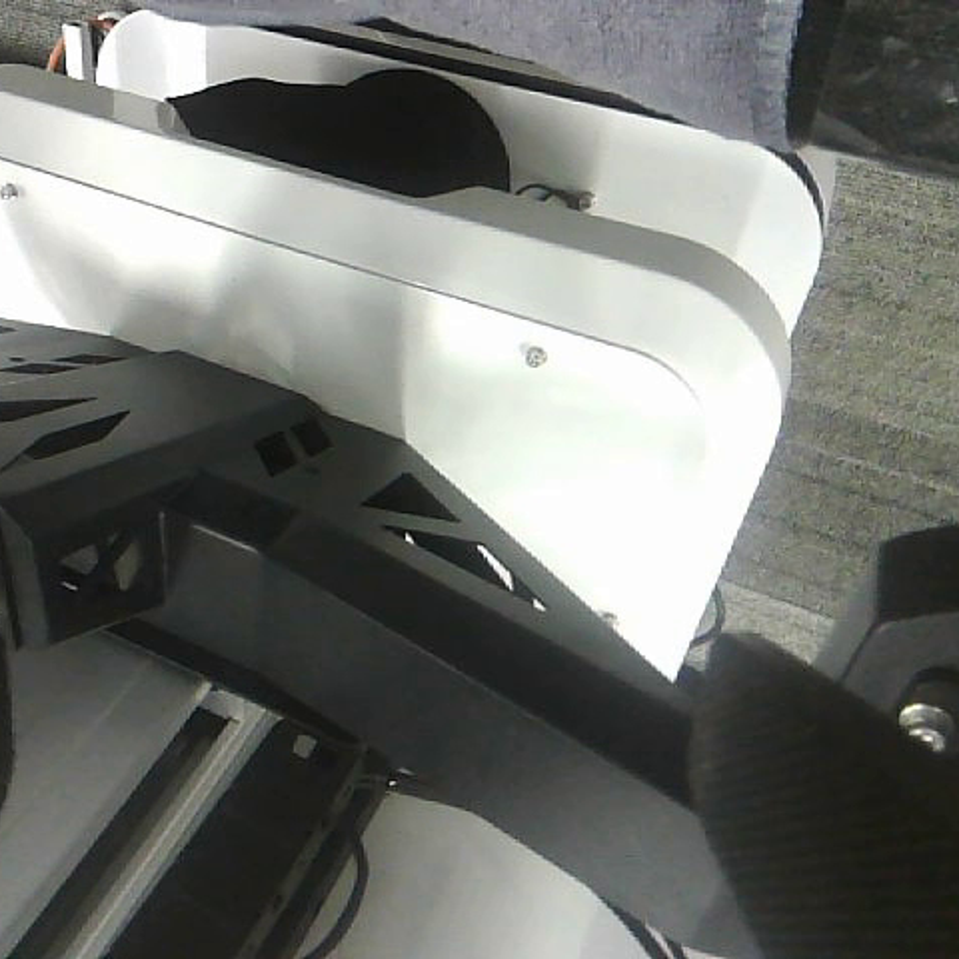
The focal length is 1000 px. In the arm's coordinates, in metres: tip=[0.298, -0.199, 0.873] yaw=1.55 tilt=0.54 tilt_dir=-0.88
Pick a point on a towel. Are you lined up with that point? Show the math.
Towel: at (594, 32)
Spot straight below the gripper: above the image
Error right in the image ≈ -0.008 m
Error up in the image ≈ 0.040 m, ignoring height (the point only appears below the landing spot because of the viewpoint)
Image right, in the arm's axes = (cos(yaw), sin(yaw)) = (cos(1.55), sin(1.55)) = (0.021, 1.000)
Image up, in the arm's axes = (-sin(yaw), cos(yaw)) = (-1.000, 0.021)
Move = error right * image right + error up * image up = -0.008 * (0.021, 1.000) + 0.040 * (-1.000, 0.021) = (-0.040, -0.007) m
Goal = tip + move = (0.298, -0.199) + (-0.040, -0.007) = (0.258, -0.206) m
Length of the move = sqrt((-0.040)^2 + (-0.007)^2) = 0.041 m
Lined up (within 0.02 m)? 0.041 >= 0.02, so no
